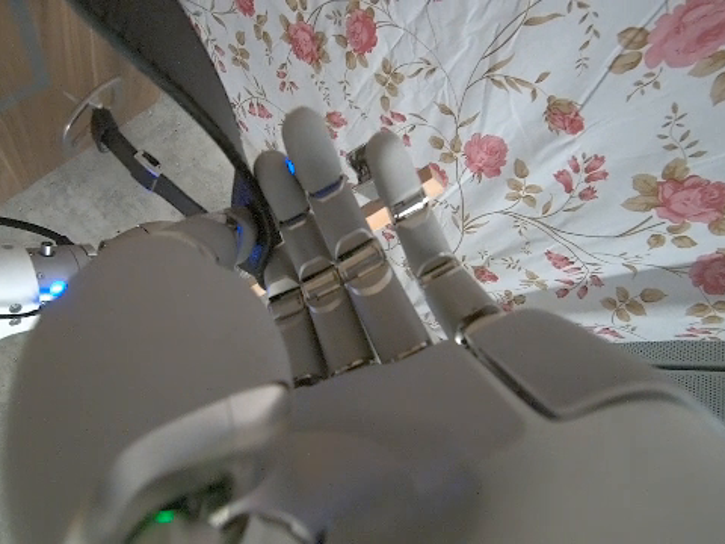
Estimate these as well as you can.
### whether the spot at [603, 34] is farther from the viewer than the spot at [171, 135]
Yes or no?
no

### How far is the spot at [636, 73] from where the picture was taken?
37.3 cm

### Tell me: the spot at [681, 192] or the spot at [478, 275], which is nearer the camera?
the spot at [681, 192]

